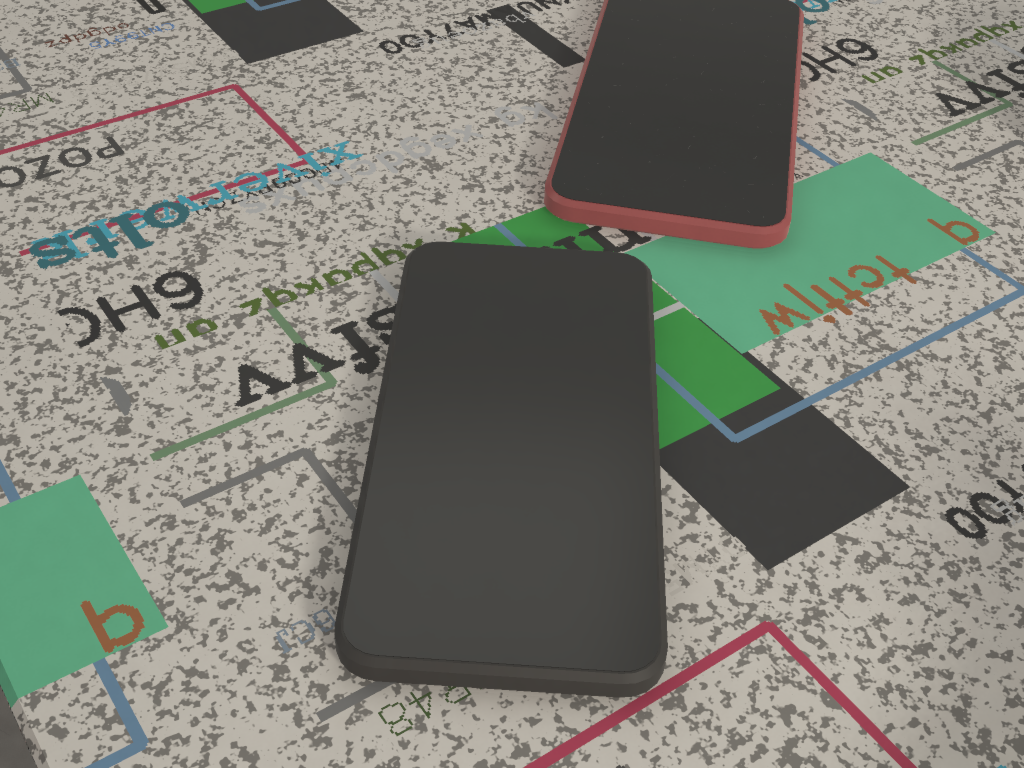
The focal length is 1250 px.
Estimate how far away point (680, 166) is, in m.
0.401
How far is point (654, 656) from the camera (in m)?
0.264
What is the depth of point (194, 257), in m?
0.371
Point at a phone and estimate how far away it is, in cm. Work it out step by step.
Position in the image: (512, 480)
Edge pixels: (367, 458), (660, 477)
Size in pixels = sqrt((660 - 367)^2 + (477 - 458)^2) = 294 px
True size: about 7.1 cm
Distance from the camera = focal length * true size / size in pixels = 1250 * 7.1 / 294 = 30.2 cm
